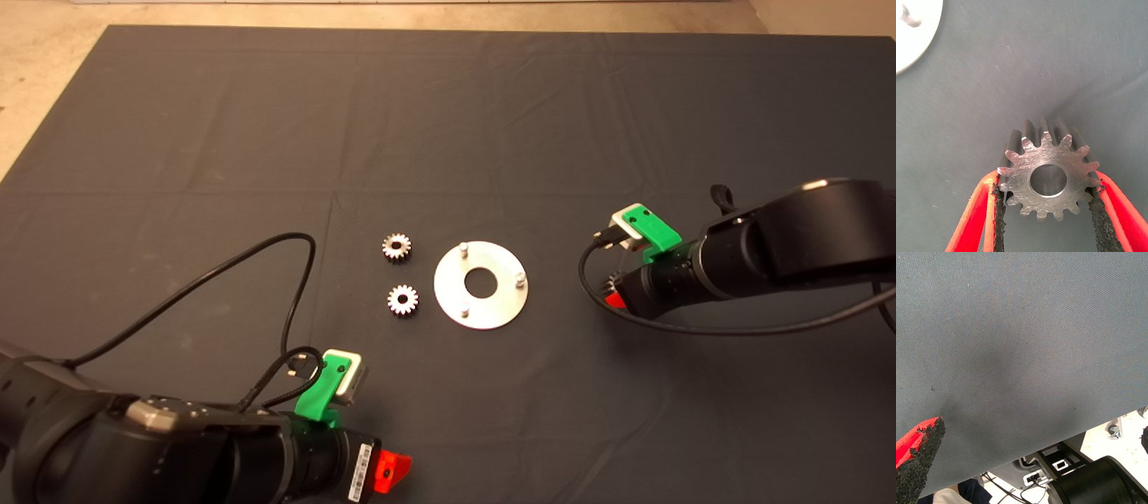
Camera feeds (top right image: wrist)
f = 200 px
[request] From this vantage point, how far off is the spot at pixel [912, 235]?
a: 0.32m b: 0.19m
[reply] b
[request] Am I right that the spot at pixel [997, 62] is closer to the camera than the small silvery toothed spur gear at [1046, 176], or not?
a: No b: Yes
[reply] a
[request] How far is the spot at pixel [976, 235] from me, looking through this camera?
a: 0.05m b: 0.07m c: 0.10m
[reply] b
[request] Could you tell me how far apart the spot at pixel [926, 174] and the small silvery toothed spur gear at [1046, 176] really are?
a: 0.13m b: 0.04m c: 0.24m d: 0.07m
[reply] a
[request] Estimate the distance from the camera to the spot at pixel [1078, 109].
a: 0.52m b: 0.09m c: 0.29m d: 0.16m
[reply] d
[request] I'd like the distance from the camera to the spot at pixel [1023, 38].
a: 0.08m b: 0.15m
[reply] b
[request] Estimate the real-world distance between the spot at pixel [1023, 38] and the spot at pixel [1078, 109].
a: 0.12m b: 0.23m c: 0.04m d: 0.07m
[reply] d
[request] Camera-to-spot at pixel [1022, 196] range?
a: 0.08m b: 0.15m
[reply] a
